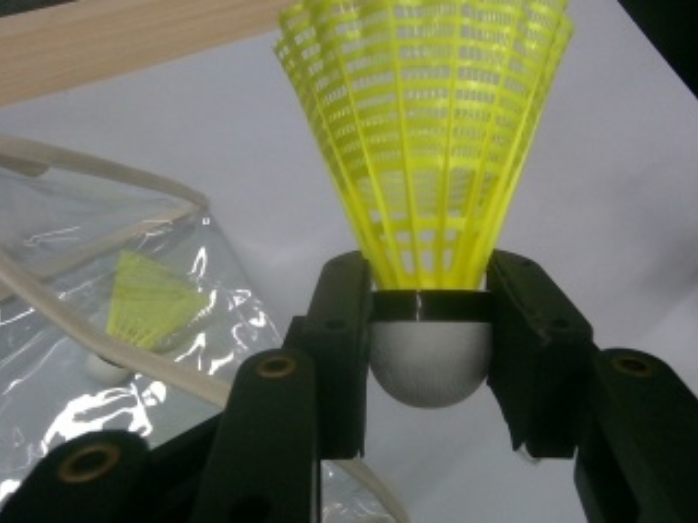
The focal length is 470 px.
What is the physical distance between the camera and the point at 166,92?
0.40 metres

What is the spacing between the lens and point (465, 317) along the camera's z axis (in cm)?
9.1

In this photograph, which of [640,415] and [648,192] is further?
[648,192]

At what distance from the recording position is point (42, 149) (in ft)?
0.73

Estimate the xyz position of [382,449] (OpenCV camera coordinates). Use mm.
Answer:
(25, 136, 339)

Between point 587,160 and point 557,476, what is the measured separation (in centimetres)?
30.5

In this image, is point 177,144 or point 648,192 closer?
point 177,144

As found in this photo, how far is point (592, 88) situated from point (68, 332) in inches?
21.35

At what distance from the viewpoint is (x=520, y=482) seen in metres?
0.35

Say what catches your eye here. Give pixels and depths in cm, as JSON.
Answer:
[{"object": "yellow skirt", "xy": [426, 131], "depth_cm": 8.8}, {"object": "white cork", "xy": [432, 360], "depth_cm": 9.1}]

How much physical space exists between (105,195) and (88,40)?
0.523 feet

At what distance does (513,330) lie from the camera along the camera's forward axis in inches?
3.24

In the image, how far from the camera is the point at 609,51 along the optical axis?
20.72 inches

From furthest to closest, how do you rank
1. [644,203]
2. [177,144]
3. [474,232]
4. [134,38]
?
1. [644,203]
2. [134,38]
3. [177,144]
4. [474,232]

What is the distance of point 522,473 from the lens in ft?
1.16

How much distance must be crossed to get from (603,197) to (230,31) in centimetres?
39.0

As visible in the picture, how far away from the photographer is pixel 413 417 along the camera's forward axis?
35.1cm

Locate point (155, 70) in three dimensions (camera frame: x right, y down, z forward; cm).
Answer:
(-15.9, -15.8, 40.0)
